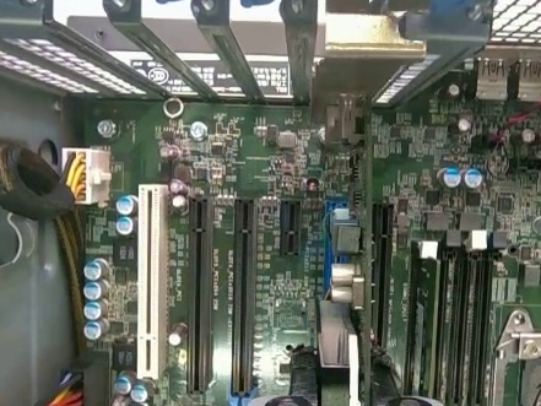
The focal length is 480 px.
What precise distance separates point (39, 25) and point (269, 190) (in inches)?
4.86

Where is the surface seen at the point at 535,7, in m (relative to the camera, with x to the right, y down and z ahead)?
(0.080, -0.059, 0.141)

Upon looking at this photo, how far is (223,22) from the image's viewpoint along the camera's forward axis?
0.113 meters

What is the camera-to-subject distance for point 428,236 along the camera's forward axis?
0.216m

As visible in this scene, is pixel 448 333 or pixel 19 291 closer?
pixel 19 291

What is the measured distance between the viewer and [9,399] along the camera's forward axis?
0.188m

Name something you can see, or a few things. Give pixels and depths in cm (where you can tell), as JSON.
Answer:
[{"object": "motherboard", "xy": [285, 160], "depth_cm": 22.1}, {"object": "gpu", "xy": [337, 355]}]

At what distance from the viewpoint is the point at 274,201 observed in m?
0.222

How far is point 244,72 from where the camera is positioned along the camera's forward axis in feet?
0.541

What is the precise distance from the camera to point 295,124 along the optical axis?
0.721ft

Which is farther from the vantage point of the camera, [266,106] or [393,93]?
[266,106]

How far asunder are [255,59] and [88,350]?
159mm

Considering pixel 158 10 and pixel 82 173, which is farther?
pixel 82 173

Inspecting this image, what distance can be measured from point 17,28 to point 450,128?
170mm

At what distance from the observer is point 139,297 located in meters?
0.216

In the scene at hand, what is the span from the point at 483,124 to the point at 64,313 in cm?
20.8

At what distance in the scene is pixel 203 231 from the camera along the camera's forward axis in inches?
8.52

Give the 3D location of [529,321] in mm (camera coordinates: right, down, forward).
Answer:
(121, 56, 214)
